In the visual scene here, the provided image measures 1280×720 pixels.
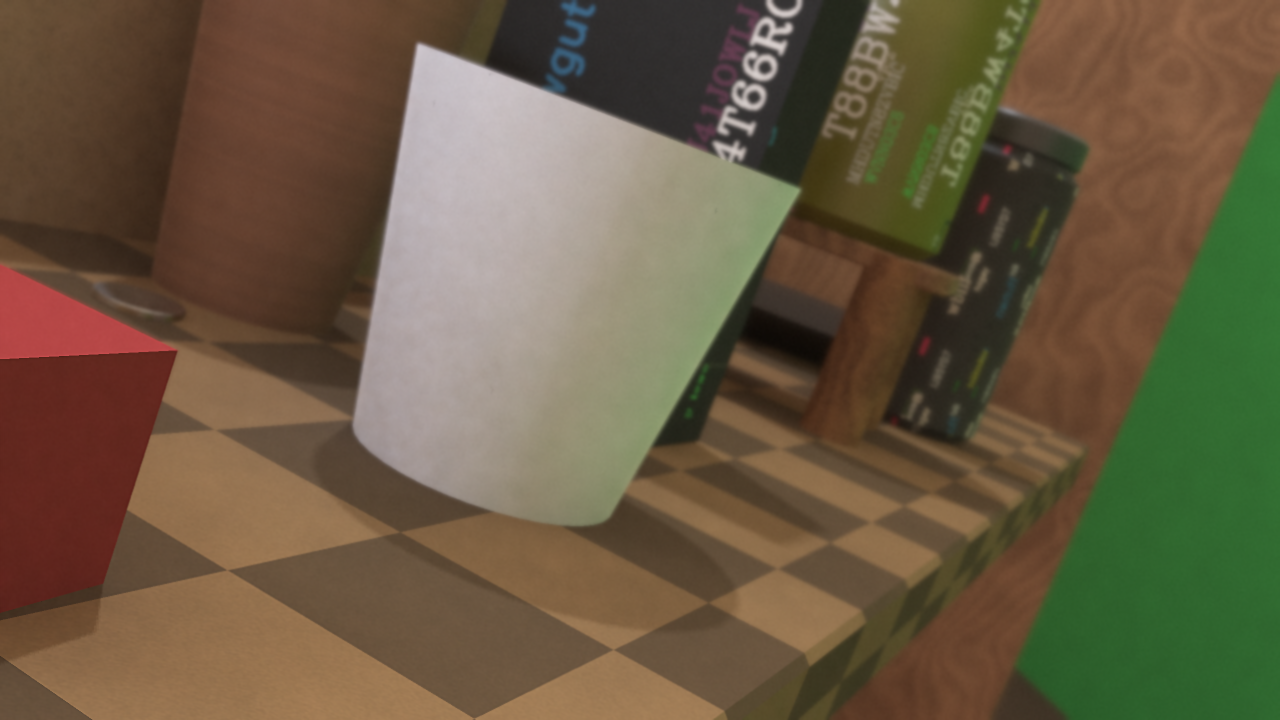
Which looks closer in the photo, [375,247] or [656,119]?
[656,119]

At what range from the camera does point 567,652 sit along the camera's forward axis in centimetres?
21.3

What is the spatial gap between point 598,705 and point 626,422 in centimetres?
8.3

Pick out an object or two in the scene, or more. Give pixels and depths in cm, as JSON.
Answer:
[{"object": "cup", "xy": [545, 291], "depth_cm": 25.3}]

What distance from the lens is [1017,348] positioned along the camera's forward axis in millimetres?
876

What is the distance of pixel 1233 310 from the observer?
3.126m

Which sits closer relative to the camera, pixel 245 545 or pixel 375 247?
pixel 245 545

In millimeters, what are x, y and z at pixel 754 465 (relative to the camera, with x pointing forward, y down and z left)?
(404, 32, -35)

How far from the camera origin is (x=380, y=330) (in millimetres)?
274

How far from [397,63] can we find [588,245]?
0.361ft

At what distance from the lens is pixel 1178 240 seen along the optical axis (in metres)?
0.837

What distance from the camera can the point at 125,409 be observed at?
0.167m

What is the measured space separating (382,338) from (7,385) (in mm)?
128

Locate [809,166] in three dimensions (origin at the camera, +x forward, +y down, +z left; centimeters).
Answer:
(49.4, -7.2, -6.3)

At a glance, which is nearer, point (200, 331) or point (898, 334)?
point (200, 331)

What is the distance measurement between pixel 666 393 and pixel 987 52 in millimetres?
273

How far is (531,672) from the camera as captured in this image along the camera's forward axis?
0.200 m

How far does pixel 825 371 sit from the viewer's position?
19.67 inches
